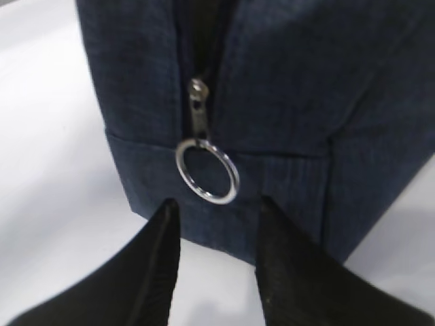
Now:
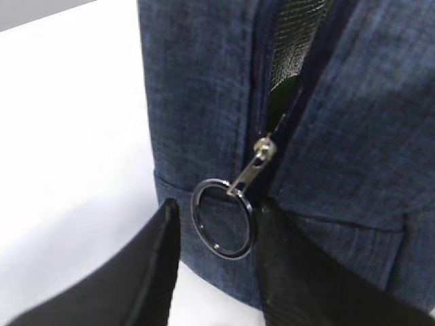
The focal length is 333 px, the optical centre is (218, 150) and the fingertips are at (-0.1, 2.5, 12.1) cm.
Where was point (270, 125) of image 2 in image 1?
[198, 66]
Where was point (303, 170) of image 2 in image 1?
[233, 107]
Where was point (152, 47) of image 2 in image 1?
[87, 5]
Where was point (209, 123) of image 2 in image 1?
[147, 73]
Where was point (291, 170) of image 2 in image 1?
[224, 108]
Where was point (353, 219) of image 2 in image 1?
[283, 148]
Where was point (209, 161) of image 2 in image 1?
[152, 110]
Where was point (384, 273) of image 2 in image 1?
[318, 196]
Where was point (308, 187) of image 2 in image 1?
[241, 123]
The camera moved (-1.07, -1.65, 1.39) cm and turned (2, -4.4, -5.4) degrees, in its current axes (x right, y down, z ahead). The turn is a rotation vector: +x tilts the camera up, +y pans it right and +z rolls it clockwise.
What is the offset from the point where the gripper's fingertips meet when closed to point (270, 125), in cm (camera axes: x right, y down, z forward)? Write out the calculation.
Match in image 1: (198, 66)
Lens distortion: small
Without the rotation = (198, 66) rotated by (-2, 4.4, 5.4) degrees = (231, 78)
Parallax in y = 78 − 125 = -47 px
Pixels from centre = 78 − 150 = -72 px
Depth = (focal length × move down − pixels from centre × move ahead) ÷ parallax = (333 × (-1.65) − (-72) × 1.39) ÷ (-47) = (-549.45 − (-100.08)) ÷ (-47) = -449.37 ÷ (-47) = 9.6 cm
Right of the camera = (x − centre x) × depth ÷ focal length = (270 − 218) × 9.6 ÷ 333 = 1.5 cm
Down from the camera = (y − centre y) × depth ÷ focal length = (125 − 150) × 9.6 ÷ 333 = -0.7 cm
From the fingertips = (right, down, depth) − fingertips = (1.5, -0.7, 9.6) − (-0.1, 2.5, 12.1) = (1.6, -3.2, -2.5) cm
Between the fingers? no
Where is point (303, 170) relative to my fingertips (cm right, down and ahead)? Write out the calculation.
Match in image 1: (233, 107)
Lens distortion: small
Without the rotation = (233, 107) rotated by (-2, 4.4, 5.4) degrees = (262, 121)
Parallax in y = 121 − 170 = -49 px
Pixels from centre = 121 − 150 = -29 px
Depth = (focal length × move down − pixels from centre × move ahead) ÷ parallax = (333 × (-1.65) − (-29) × 1.39) ÷ (-49) = (-549.45 − (-40.31)) ÷ (-49) = -509.14 ÷ (-49) = 10.4 cm
Right of the camera = (x − centre x) × depth ÷ focal length = (303 − 218) × 10.4 ÷ 333 = 2.7 cm
Down from the camera = (y − centre y) × depth ÷ focal length = (170 − 150) × 10.4 ÷ 333 = 0.6 cm
From the fingertips = (right, down, depth) − fingertips = (2.7, 0.6, 10.4) − (-0.1, 2.5, 12.1) = (2.8, -1.9, -1.7) cm
Between the fingers? no
